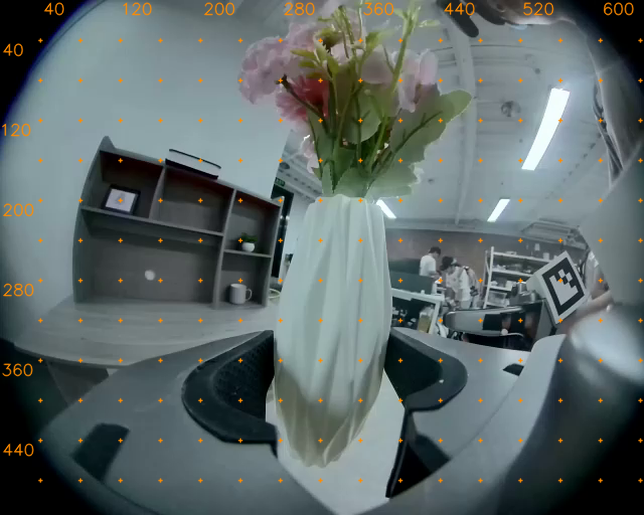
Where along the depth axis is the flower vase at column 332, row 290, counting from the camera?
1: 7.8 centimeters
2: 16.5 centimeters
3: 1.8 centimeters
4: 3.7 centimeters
1

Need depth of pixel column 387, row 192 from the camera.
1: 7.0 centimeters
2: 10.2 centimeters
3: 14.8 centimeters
2

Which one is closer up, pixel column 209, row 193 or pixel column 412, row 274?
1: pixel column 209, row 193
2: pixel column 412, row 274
1

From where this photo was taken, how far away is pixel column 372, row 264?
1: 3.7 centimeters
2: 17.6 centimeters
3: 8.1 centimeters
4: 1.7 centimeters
3

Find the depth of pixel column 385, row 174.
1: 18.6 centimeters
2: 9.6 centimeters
2

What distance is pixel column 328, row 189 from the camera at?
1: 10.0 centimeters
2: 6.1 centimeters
1

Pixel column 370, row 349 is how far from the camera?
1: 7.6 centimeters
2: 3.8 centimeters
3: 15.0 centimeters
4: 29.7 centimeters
1

